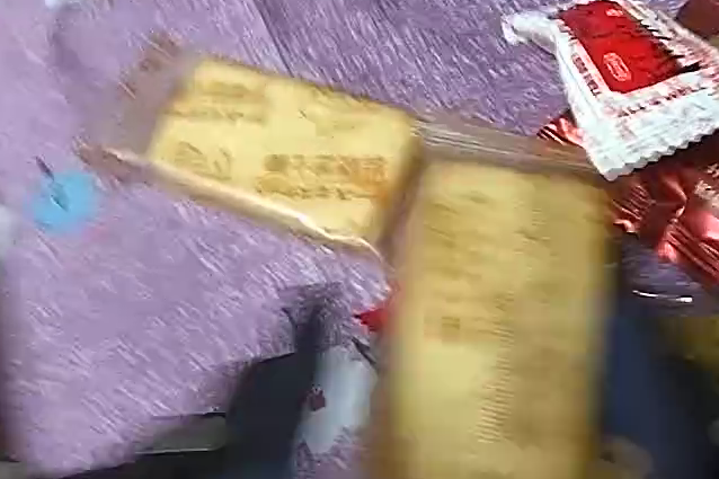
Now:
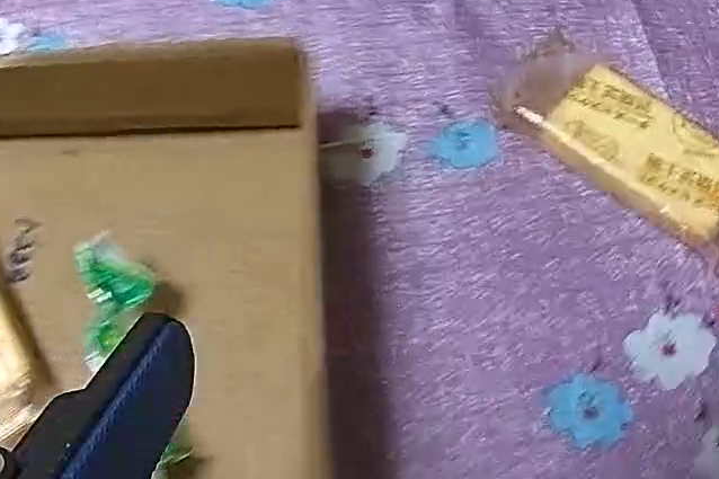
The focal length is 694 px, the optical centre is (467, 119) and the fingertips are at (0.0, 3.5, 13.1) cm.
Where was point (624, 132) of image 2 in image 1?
[236, 136]
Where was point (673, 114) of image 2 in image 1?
[296, 87]
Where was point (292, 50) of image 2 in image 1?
out of view
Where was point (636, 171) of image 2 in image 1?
[254, 183]
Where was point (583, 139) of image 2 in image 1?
[187, 161]
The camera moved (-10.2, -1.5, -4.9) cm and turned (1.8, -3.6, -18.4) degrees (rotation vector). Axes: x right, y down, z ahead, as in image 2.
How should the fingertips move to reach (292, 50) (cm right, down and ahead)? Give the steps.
Same point in image 1: out of view, so can't triangulate
Estimated depth ≈ 19.6 cm
Right of the camera ≈ -5.1 cm
Down from the camera ≈ -2.0 cm
From the fingertips = (right, down, depth) − fingertips = (-5.1, -2.0, 19.6) − (0.0, 3.5, 13.1) = (-5.1, -5.5, 6.5) cm
Between the fingers? no
